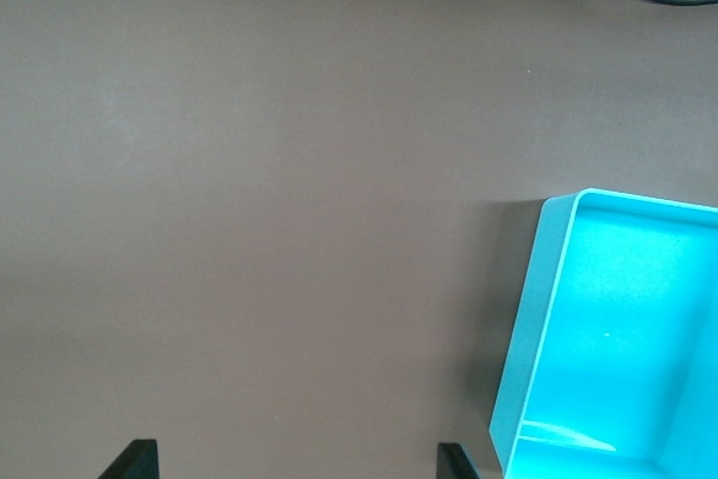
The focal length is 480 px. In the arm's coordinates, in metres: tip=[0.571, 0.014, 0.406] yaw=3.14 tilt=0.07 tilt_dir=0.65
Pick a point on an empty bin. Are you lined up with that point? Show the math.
Empty bin: pixel (539, 340)
Going straight down, the gripper lands at: (339, 276)
Offset right in the picture ≈ 0.201 m
Offset up in the picture ≈ -0.053 m
Picture right, in the arm's axes = (cos(yaw), sin(yaw)) = (cos(3.14), sin(3.14)) = (-1.000, 0.002)
Picture up, in the arm's axes = (-sin(yaw), cos(yaw)) = (-0.002, -1.000)
Move = offset right × picture right + offset up × picture up = 0.201 × (-1.000, 0.002) + (-0.053) × (-0.002, -1.000) = (-0.201, 0.053) m
Goal = tip + move = (0.571, 0.014) + (-0.201, 0.053) = (0.370, 0.067) m
Length of the move = √((-0.201)² + 0.053²) = 0.208 m
Lined up (within 0.02 m)? 0.208 ≥ 0.02, so no
